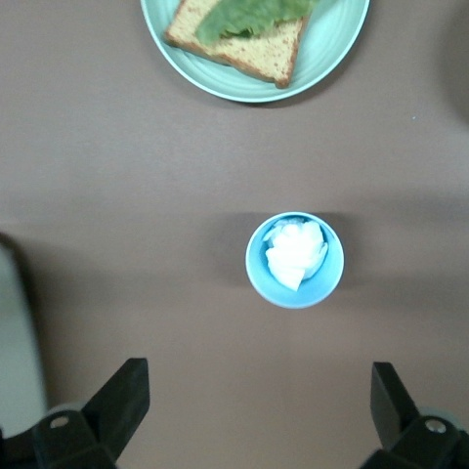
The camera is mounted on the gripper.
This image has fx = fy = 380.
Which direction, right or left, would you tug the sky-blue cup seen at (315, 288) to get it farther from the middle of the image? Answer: Right
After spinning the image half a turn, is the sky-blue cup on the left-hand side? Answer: Yes
